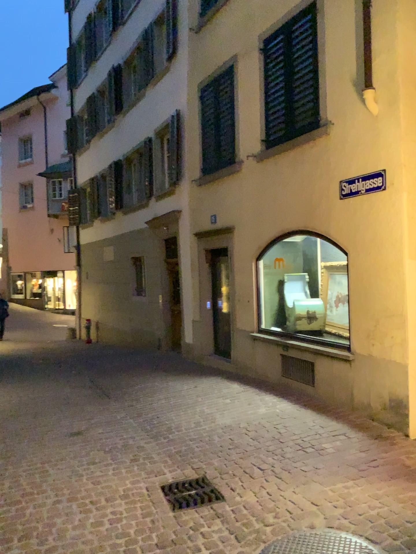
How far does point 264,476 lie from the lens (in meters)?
3.56

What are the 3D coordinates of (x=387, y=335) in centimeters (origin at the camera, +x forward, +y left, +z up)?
(459, -181, -65)

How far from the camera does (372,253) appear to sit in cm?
470

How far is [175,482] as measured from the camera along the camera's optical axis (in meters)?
3.57

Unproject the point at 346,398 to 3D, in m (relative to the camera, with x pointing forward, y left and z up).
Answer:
(4.93, -1.50, -1.37)

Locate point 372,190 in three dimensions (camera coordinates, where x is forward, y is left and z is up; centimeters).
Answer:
(465, -168, 82)

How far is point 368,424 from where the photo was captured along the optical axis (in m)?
4.64

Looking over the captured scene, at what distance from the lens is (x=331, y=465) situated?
12.1ft

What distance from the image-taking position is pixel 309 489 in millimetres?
3287

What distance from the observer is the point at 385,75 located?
451cm

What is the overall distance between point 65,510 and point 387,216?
382cm

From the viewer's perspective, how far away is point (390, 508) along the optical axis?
9.71ft

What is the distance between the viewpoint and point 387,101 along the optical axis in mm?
4508

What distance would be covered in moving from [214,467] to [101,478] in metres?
0.92
